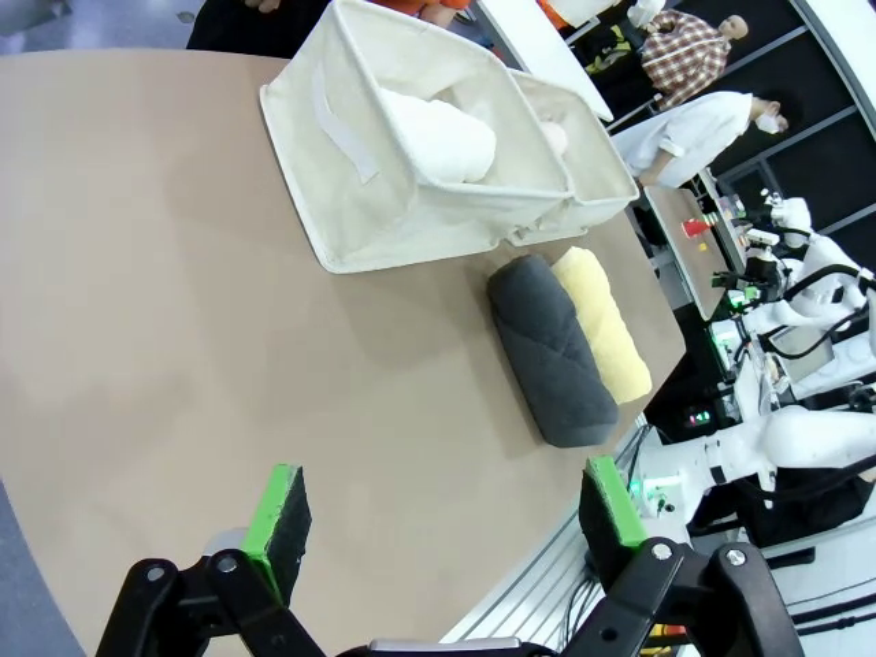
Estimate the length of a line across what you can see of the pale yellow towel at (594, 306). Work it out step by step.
Real size ≈ 22.3 cm
Edges: (569, 249), (636, 399)
Size in pixels = √((636 - 569)² + (399 - 249)²) = 164 px
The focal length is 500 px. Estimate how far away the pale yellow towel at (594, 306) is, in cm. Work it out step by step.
Distance = focal length · real size / size in pixels = 500 · 22.3 / 164 = 68.0 cm
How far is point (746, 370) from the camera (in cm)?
203.0
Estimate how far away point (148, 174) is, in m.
0.331
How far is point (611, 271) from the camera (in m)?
0.889
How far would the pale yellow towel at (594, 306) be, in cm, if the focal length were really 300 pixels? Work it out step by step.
Distance = focal length · real size / size in pixels = 300 · 22.3 / 164 = 40.8 cm
